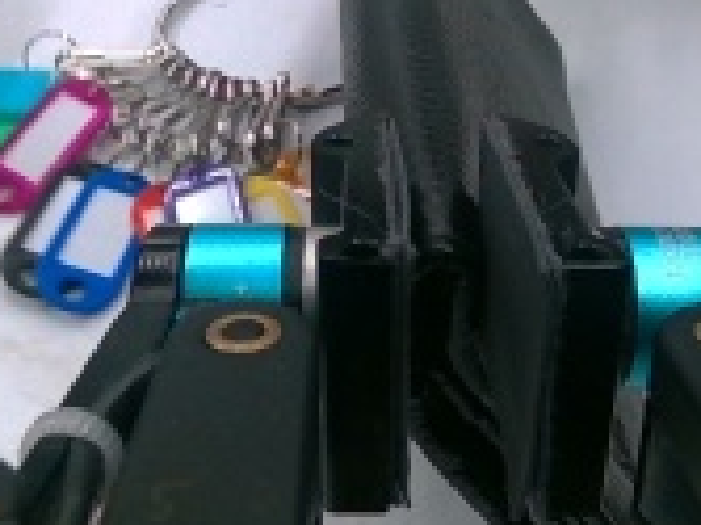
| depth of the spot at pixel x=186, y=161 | 25.4 cm |
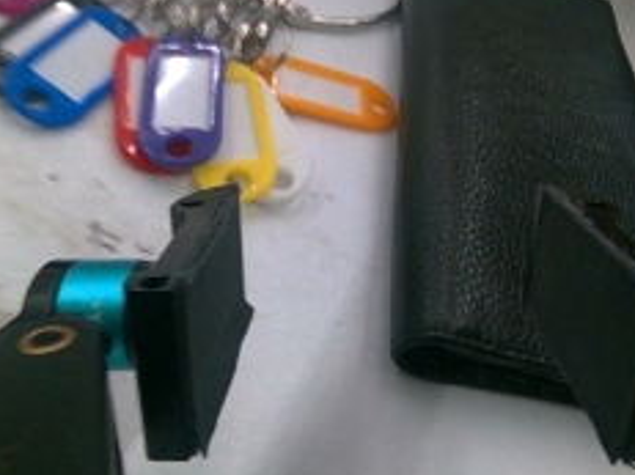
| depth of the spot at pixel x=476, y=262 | 14.7 cm |
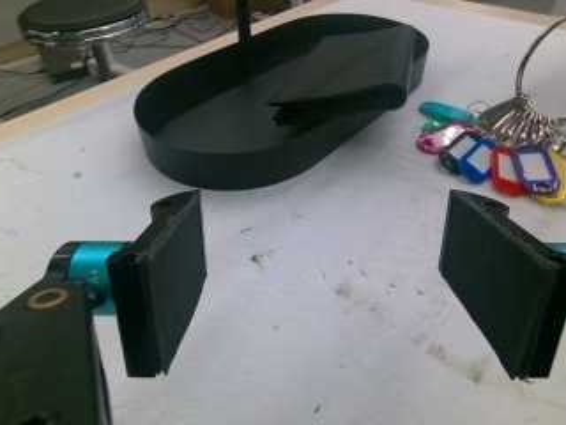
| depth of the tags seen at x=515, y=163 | 25.2 cm |
